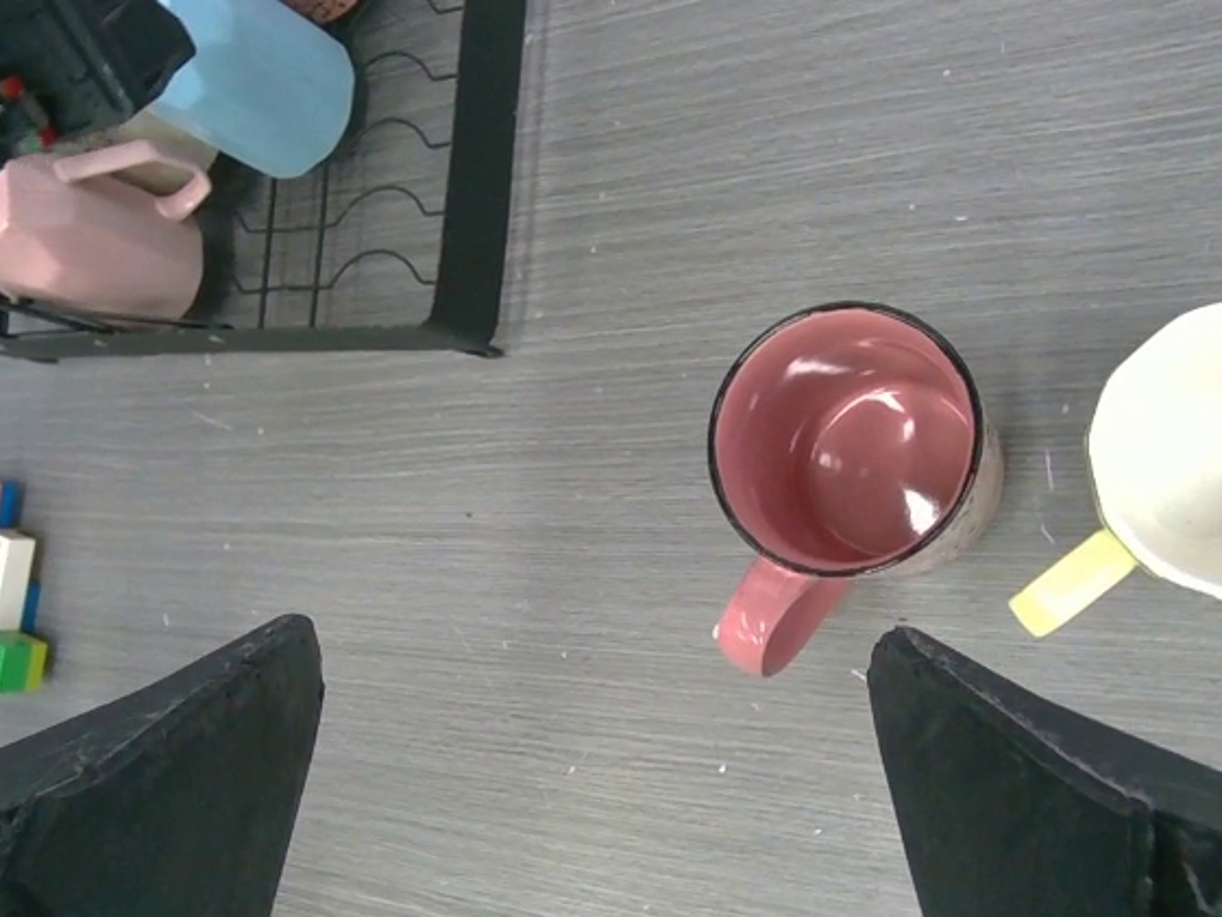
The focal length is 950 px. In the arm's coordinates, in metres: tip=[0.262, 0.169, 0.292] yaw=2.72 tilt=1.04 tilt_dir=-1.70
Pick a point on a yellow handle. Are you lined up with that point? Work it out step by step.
Yellow handle: pixel (1101, 560)
Going straight down, the gripper lands at: (896, 634)
Error right in the image ≈ 0.077 m
Error up in the image ≈ 0.022 m
Image right, in the arm's axes = (cos(yaw), sin(yaw)) = (cos(2.72), sin(2.72)) = (-0.912, 0.409)
Image up, in the arm's axes = (-sin(yaw), cos(yaw)) = (-0.409, -0.912)
Move = error right × image right + error up × image up = 0.077 × (-0.912, 0.409) + 0.022 × (-0.409, -0.912) = (-0.079, 0.011) m
Target = tip + move = (0.262, 0.169) + (-0.079, 0.011) = (0.183, 0.180) m
Length of the move = √((-0.079)² + 0.011²) = 0.080 m
Lined up (within 0.02 m)? 0.080 ≥ 0.02, so no
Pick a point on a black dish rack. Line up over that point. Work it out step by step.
Black dish rack: pixel (356, 251)
Going straight down, the gripper lands at: (896, 634)
Error right in the image ≈ -0.275 m
Error up in the image ≈ 0.209 m
Image right, in the arm's axes = (cos(yaw), sin(yaw)) = (cos(2.72), sin(2.72)) = (-0.912, 0.409)
Image up, in the arm's axes = (-sin(yaw), cos(yaw)) = (-0.409, -0.912)
Move = error right × image right + error up × image up = -0.275 × (-0.912, 0.409) + 0.209 × (-0.409, -0.912) = (0.165, -0.303) m
Target = tip + move = (0.262, 0.169) + (0.165, -0.303) = (0.427, -0.134) m
Length of the move = √(0.165² + (-0.303)²) = 0.345 m
Already lined up (within 0.02 m)? 0.345 ≥ 0.02, so no
